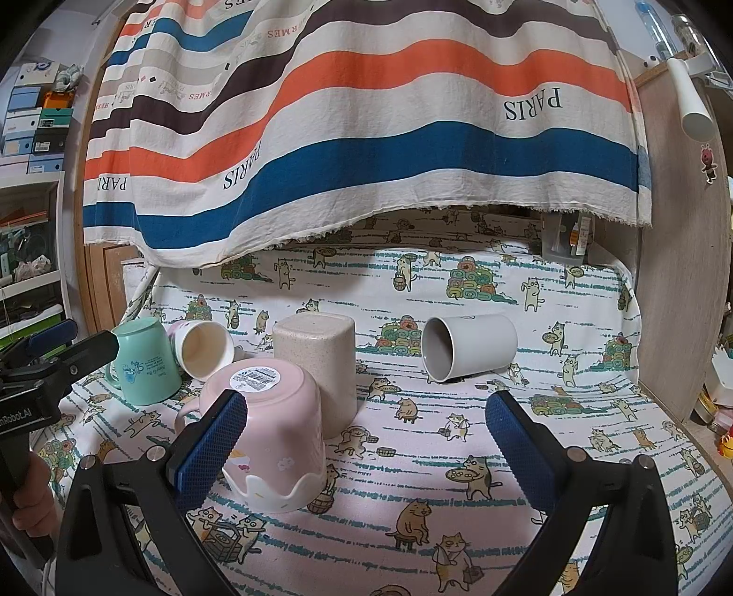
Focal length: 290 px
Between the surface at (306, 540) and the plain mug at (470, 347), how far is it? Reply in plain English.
Somewhere around 0.261 metres.

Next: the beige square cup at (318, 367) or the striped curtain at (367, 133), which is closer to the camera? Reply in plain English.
The beige square cup, by the look of it.

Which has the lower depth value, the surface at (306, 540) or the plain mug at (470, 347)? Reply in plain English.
The nearer one is the surface at (306, 540).

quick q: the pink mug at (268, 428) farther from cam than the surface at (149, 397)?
No.

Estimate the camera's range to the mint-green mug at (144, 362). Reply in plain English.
The mint-green mug at (144, 362) sits about 0.251 metres away.

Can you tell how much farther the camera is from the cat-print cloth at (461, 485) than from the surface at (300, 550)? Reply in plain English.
Something like 0.056 metres.

